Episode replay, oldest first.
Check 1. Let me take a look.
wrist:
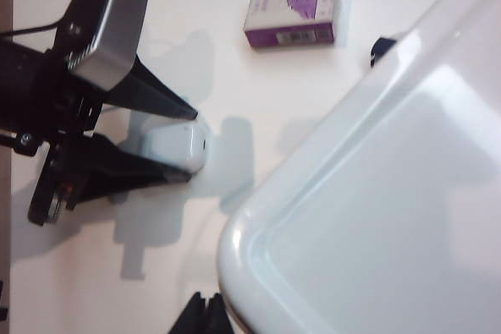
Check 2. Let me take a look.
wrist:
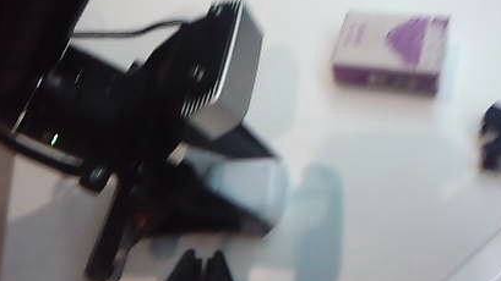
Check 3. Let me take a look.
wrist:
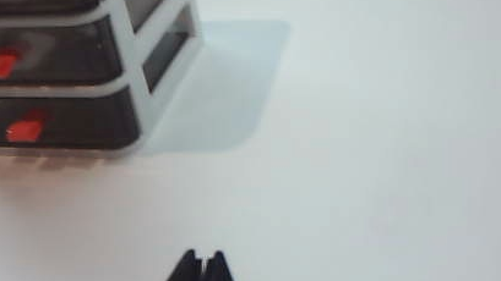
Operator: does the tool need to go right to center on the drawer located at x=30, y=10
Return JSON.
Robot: {"answer": false}
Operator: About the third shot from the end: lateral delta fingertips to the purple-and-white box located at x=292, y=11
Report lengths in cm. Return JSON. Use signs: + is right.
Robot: {"right_cm": 4.2}
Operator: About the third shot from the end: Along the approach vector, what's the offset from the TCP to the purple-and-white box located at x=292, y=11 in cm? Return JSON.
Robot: {"answer_cm": 27.0}
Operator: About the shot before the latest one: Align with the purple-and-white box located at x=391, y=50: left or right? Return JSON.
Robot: {"answer": "right"}
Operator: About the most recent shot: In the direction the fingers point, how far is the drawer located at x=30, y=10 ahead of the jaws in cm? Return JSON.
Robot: {"answer_cm": 21.6}
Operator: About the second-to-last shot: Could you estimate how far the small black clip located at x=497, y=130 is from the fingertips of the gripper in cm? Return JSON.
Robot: {"answer_cm": 29.4}
